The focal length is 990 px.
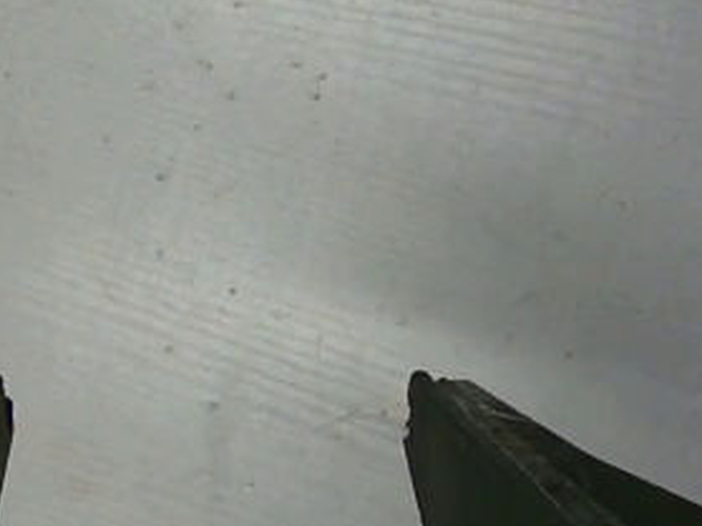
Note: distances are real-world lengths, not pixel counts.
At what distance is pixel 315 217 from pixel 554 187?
63 millimetres

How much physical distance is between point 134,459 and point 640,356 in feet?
0.470

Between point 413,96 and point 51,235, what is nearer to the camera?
point 413,96

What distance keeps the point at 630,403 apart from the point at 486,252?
2.05 inches

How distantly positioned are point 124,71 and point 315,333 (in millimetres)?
92

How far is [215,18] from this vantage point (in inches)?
10.64

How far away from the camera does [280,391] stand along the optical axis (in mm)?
280

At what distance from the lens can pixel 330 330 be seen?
0.905 feet

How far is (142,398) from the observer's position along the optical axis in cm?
28.8

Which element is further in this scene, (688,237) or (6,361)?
(6,361)

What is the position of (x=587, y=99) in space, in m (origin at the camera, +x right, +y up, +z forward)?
(0.059, 0.041, 0.258)

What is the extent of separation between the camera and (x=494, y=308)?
0.268 m

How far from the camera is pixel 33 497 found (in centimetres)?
29.8

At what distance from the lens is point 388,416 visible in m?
0.276

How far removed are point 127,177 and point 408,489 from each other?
11.7 cm

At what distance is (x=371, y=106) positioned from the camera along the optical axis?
267 millimetres

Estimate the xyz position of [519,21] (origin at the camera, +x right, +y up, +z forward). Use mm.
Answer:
(42, 62, 258)

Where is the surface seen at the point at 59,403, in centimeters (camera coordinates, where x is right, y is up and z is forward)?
(-8.8, -4.3, 29.3)

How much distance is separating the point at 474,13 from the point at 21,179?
138 millimetres

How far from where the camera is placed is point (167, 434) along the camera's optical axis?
288mm
